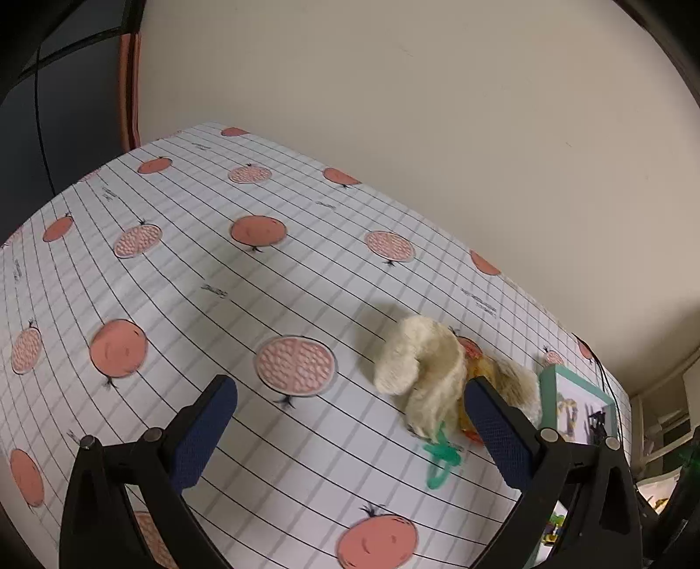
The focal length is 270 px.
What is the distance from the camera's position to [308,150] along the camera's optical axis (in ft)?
1.527

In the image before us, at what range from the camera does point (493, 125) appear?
30.2cm

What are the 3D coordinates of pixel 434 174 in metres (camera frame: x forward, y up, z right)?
(0.397, 0.211, 0.142)

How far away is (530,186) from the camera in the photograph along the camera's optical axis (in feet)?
1.073

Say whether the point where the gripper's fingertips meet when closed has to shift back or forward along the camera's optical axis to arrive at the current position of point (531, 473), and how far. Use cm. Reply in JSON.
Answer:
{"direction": "back", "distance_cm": 7.8}

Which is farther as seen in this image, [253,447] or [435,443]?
[435,443]

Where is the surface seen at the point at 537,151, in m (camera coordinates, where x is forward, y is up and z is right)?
(0.289, 0.230, 0.290)

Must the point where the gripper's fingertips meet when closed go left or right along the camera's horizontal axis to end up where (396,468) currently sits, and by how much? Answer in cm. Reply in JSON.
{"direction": "right", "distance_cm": 4.1}

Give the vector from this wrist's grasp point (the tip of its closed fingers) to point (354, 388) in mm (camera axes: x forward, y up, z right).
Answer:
(102, -44, 5)

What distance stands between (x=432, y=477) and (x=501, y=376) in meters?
0.135

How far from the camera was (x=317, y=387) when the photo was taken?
0.225m

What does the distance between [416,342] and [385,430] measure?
0.084 metres

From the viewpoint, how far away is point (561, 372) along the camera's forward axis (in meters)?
0.288

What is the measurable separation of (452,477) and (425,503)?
3.7 cm

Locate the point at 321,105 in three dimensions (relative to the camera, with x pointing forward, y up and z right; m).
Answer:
(0.404, 0.366, -0.050)

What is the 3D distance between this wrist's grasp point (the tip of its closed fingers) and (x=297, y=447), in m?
0.109

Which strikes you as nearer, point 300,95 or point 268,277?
point 268,277

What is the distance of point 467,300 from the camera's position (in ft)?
1.133

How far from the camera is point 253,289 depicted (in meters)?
0.265

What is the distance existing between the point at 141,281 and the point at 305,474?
25.1cm

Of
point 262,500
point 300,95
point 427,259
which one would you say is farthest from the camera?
point 300,95

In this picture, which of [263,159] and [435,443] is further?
[263,159]

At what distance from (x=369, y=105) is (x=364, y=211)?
0.657ft

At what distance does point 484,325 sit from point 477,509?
0.232 metres

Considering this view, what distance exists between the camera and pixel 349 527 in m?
0.157

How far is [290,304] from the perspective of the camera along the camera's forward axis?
267 millimetres

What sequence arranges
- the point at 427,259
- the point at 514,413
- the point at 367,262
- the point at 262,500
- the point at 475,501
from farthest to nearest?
the point at 427,259 → the point at 367,262 → the point at 475,501 → the point at 262,500 → the point at 514,413
